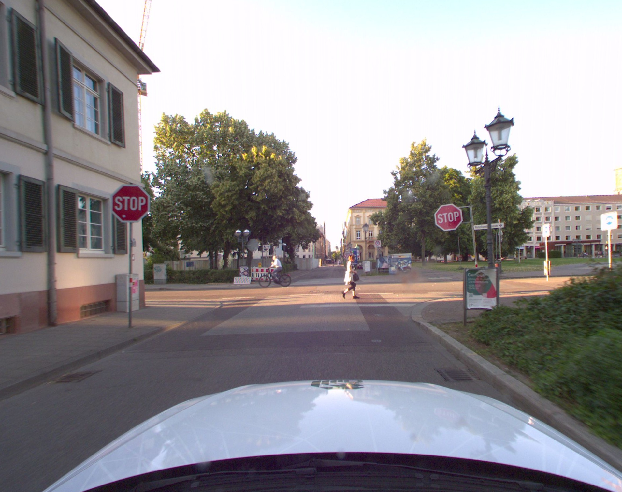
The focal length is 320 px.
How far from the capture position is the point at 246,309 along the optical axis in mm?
10652

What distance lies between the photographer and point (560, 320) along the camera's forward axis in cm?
441

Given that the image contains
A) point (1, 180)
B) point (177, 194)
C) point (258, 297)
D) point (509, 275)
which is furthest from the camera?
point (177, 194)

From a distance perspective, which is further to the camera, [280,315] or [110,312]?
[110,312]

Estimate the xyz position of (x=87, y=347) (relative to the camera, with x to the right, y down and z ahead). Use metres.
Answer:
(-4.03, 1.83, 5.99)

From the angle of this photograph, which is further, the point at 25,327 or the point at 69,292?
the point at 69,292

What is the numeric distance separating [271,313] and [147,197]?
4388mm

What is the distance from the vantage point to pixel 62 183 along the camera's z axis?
329 inches

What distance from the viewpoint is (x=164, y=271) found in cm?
2301

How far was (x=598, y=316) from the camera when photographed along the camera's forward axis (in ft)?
13.1

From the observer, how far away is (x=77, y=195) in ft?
28.8

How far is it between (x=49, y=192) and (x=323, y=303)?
7807 mm

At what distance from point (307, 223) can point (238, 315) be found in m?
18.4

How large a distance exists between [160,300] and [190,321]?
5893 mm

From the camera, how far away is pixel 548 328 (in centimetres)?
428

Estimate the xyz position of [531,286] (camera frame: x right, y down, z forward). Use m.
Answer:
(10.23, 1.85, 13.80)

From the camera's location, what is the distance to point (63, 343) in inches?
244

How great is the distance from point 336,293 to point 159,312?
663 centimetres

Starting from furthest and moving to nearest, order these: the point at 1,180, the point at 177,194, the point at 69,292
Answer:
the point at 177,194, the point at 69,292, the point at 1,180

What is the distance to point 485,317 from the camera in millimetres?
5509

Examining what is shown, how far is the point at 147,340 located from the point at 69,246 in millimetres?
3390

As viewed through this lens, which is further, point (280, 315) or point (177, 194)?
point (177, 194)

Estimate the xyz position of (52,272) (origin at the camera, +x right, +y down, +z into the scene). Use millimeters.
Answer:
(-5989, 626, 7824)
